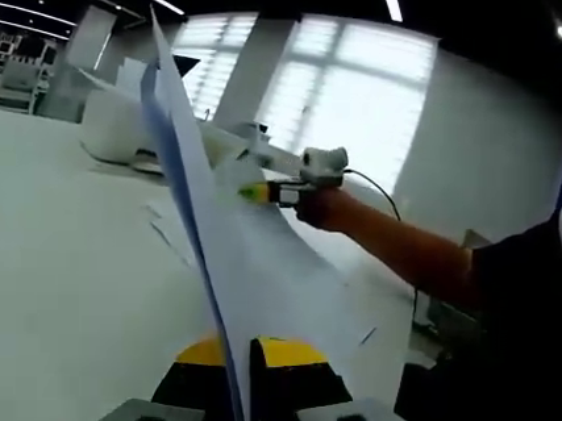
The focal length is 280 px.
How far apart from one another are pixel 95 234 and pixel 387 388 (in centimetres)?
34.2

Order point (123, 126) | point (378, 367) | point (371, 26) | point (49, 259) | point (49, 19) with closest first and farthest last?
1. point (49, 259)
2. point (378, 367)
3. point (123, 126)
4. point (371, 26)
5. point (49, 19)

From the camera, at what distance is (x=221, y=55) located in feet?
11.136

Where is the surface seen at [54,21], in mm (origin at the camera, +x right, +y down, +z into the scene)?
(-4523, -4002, 3239)

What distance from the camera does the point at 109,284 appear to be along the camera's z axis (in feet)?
0.646

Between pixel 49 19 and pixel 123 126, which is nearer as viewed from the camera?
pixel 123 126

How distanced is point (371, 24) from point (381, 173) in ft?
5.589

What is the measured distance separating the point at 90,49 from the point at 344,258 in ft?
18.994

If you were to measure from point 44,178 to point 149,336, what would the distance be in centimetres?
32.1

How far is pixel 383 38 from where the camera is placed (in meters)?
2.429

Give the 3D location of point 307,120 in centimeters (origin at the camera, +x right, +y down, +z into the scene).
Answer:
(29.5, -95.0, 283.5)

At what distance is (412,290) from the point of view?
1.892 ft

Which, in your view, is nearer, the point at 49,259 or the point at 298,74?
the point at 49,259

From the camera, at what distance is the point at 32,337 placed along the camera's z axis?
0.342 feet

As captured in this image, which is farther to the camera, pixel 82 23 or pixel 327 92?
pixel 82 23

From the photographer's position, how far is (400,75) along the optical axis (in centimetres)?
238.1

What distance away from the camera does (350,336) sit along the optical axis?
11.31 inches

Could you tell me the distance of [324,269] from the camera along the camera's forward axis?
0.472 metres

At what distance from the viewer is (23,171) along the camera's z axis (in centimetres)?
27.8

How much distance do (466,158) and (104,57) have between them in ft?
24.154

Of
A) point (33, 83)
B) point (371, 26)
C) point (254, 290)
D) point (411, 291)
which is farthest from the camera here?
point (371, 26)

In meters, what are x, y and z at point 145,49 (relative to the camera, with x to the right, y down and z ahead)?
(-2.503, -3.126, 4.201)

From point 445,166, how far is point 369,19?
1.771 m
